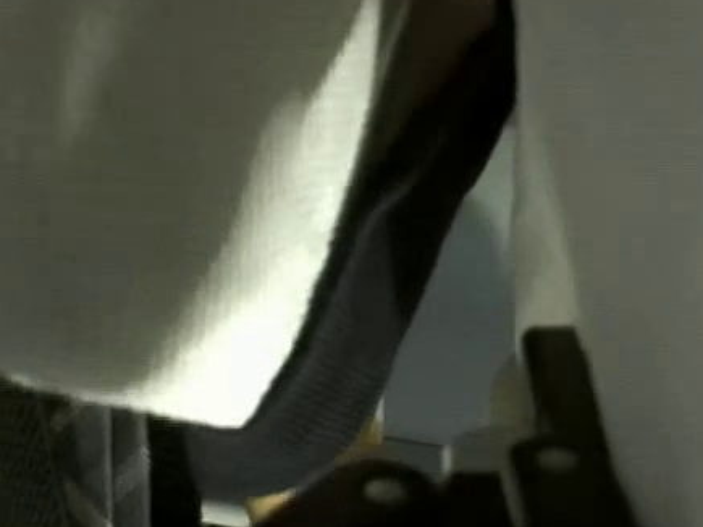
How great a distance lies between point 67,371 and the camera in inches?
5.11

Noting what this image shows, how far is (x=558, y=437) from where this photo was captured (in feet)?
0.43

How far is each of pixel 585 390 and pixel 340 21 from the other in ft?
0.19

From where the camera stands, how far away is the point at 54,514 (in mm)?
207

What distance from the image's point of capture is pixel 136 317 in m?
0.14

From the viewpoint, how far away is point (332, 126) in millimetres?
169

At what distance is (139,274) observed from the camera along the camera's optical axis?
0.439 ft

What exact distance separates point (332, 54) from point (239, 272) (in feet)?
0.10

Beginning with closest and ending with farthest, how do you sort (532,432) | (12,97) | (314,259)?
(12,97) → (532,432) → (314,259)

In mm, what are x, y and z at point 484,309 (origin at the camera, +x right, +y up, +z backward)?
(61, -21, -538)

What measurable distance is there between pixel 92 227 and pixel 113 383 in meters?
0.03

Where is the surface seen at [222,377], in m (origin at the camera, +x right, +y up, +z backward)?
(-0.018, -0.016, -0.172)

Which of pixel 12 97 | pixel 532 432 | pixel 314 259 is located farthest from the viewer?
pixel 314 259

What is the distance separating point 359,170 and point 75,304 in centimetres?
7.6

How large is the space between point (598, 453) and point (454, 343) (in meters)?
0.42

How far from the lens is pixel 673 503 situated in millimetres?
111

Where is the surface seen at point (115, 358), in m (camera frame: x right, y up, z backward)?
(-0.027, -0.011, -0.139)

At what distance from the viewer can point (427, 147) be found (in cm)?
20.3

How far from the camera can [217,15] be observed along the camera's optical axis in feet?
0.41

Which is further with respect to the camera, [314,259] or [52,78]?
[314,259]

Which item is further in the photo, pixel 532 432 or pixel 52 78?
pixel 532 432

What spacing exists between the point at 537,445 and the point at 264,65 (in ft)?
0.18
